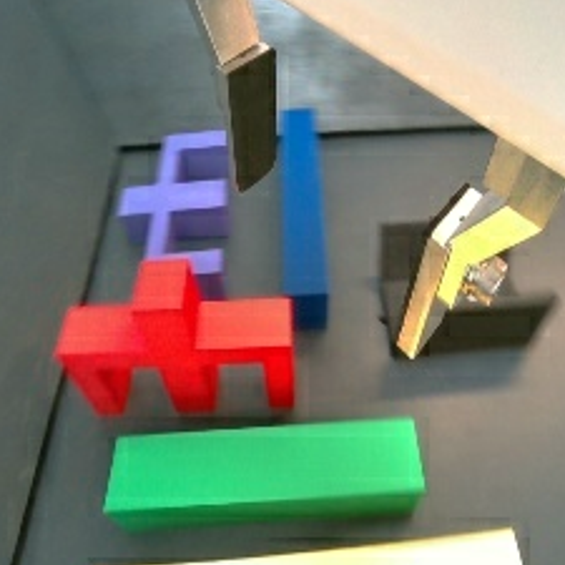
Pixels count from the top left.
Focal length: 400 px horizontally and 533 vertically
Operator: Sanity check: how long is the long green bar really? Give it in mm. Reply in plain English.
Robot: Probably 197 millimeters.
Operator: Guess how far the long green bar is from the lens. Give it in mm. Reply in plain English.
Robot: It's about 249 millimeters away.
